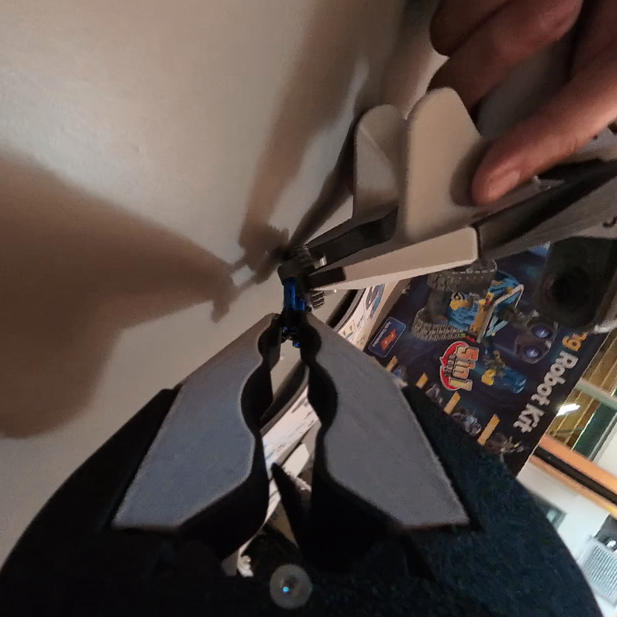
### Need depth of the blue pins at [293, 297] from the camera. Report lengths in centimeters. Roughly is fine. Write numbers in words.
fifteen centimetres

### Figure out whether point [162, 433] or point [220, 209] is nearer the camera.
point [162, 433]

### If I drew a straight line from the blue pins at [293, 297] to point [41, 12], how long would it be, in centimeters? Roughly is fine. Write numbers in words.
ten centimetres

### For this photo, is point [600, 407] or point [1, 256] closer to the camera?
point [1, 256]

